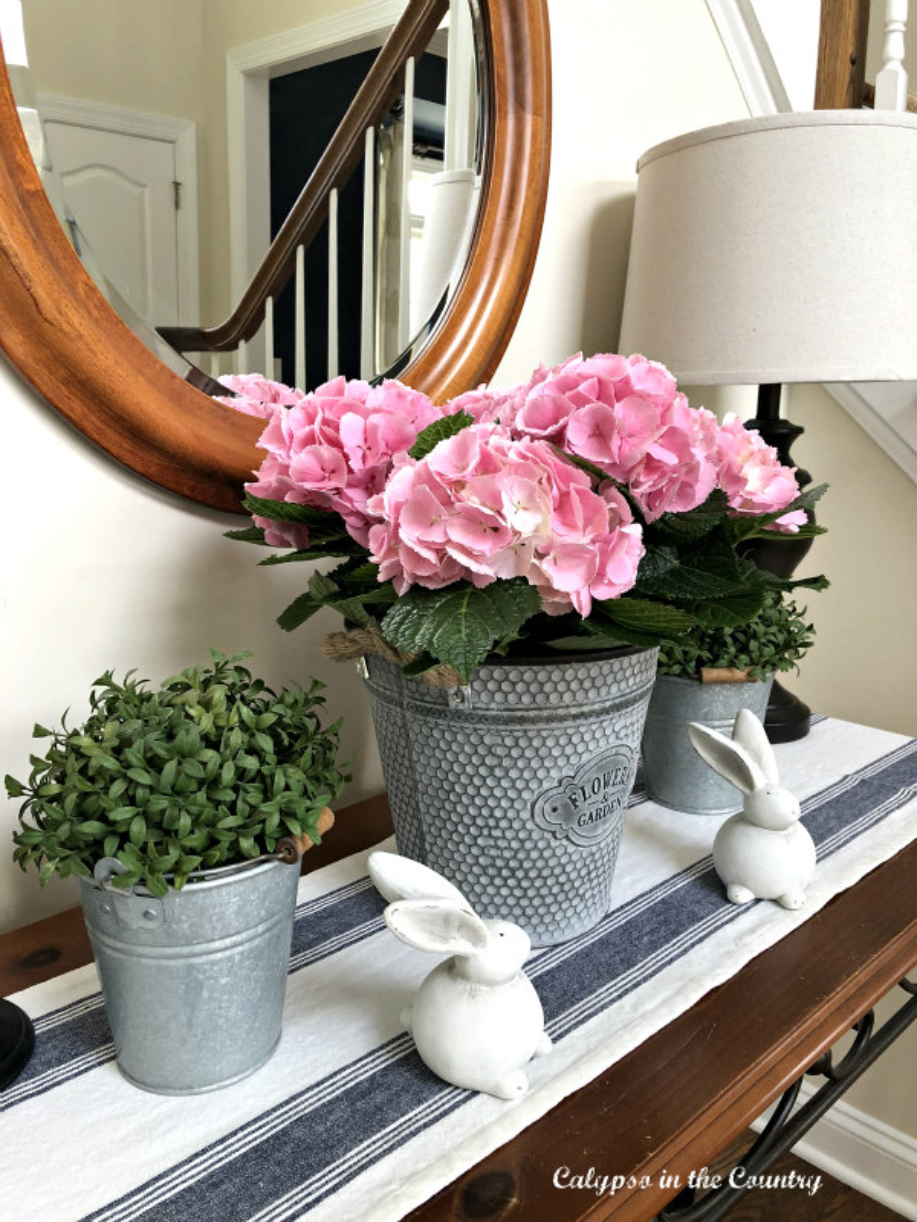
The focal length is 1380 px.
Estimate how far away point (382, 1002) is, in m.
0.878
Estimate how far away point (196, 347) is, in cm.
99.8
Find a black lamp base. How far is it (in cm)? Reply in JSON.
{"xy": [780, 561], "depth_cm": 131.4}
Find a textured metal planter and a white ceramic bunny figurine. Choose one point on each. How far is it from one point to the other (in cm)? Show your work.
Textured metal planter: pixel (515, 781), depth ≈ 89.1 cm
White ceramic bunny figurine: pixel (466, 986), depth ≈ 79.6 cm
Offset across the image ≈ 11.1 cm
Depth offset = 89.1 - 79.6 = 9.5 cm
Total distance = √(offset across the image² + depth offset²) = √(11.1² + 9.5²) = 14.6 cm
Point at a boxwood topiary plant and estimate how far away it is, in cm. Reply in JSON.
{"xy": [178, 778], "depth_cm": 76.1}
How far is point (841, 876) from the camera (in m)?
1.025
